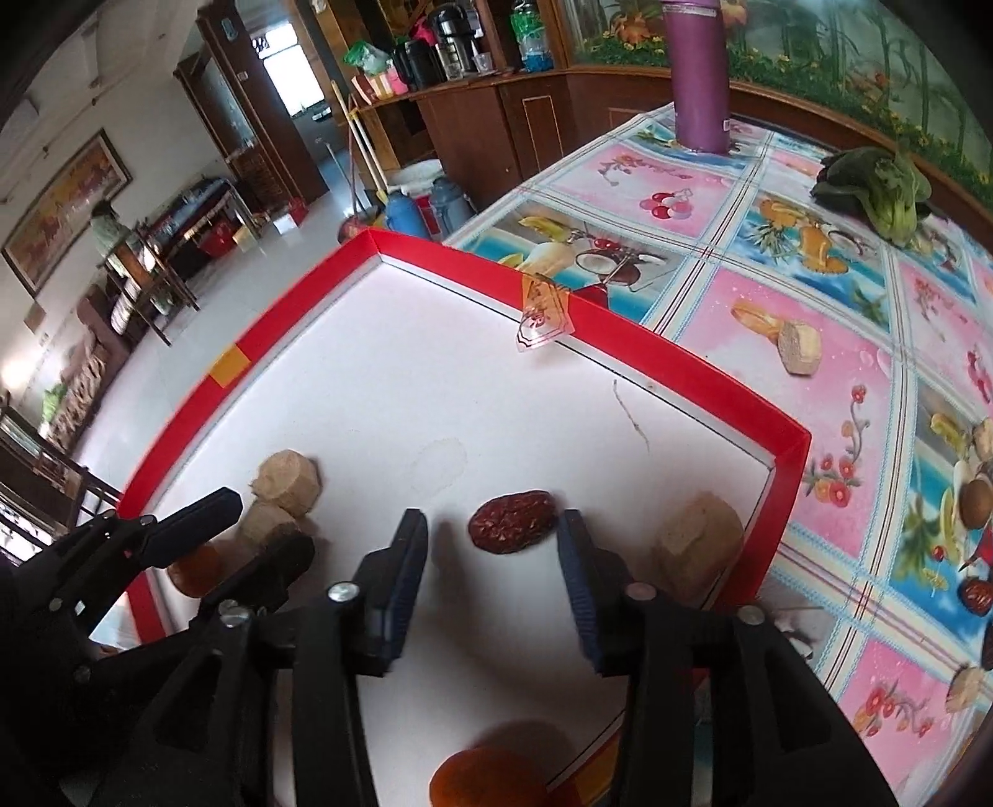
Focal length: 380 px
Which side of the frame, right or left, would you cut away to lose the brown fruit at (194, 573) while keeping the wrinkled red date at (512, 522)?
left
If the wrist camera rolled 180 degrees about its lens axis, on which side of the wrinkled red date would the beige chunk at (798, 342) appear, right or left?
left
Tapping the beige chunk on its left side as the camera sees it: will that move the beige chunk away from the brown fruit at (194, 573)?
yes
